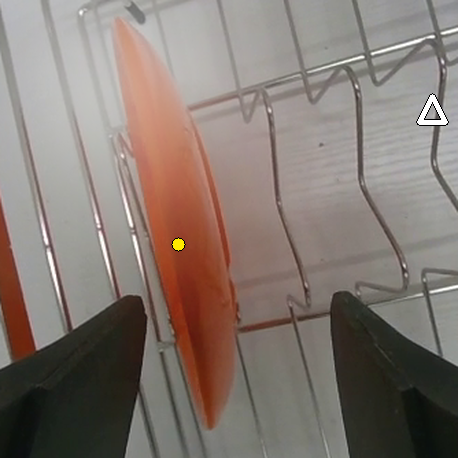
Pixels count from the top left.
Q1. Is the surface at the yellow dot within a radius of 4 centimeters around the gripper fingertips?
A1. yes

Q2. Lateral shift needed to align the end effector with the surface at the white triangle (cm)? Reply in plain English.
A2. The side offset from the fingertips to the surface at the white triangle works out to 9.0 centimeters to the right.

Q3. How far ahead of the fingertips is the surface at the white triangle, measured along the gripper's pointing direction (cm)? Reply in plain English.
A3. Ignoring sideways offset, the surface at the white triangle is ahead of the fingertips along the gripper's pointing direction by 13.1 centimeters.

